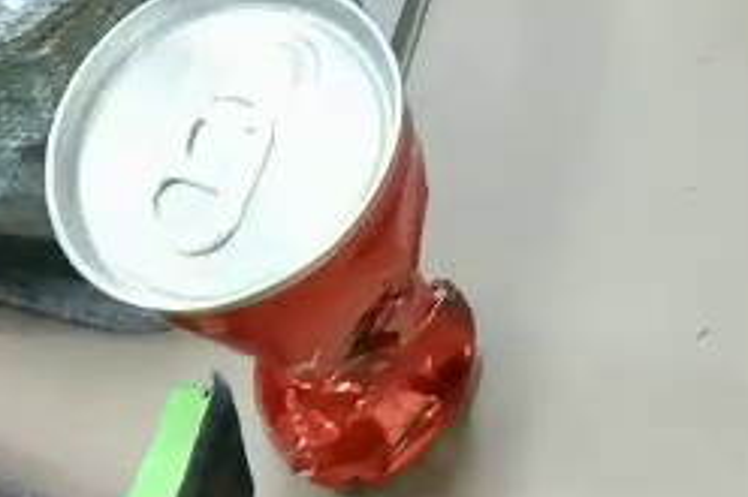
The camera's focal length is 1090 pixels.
**Question:** Find the depth of the crushed red can @ <239, 188>.
**Answer:** That's 142 millimetres.

**Question:** Quick check: the crushed red can @ <239, 188> wider than 20 millimetres? Write 1 for yes and 0 for no.
**Answer:** 1

